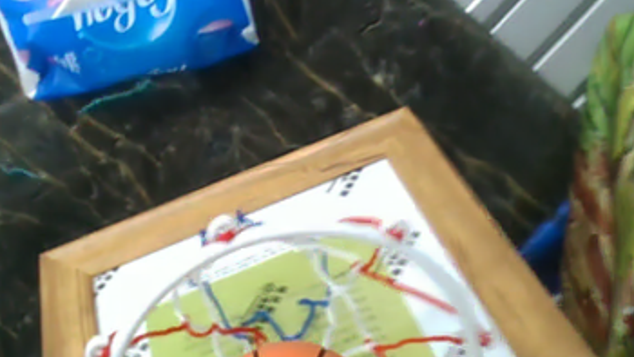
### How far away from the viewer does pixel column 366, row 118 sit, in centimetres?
It's roughly 54.4 cm from the lens.

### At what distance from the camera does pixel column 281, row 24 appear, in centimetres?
Approximately 52.5 cm.

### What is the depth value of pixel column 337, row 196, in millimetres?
506 mm, roughly.

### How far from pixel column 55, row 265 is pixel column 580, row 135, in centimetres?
approx 36.0 cm

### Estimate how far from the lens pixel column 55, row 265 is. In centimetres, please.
It's about 51.9 cm away.

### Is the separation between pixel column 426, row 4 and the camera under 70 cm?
Yes

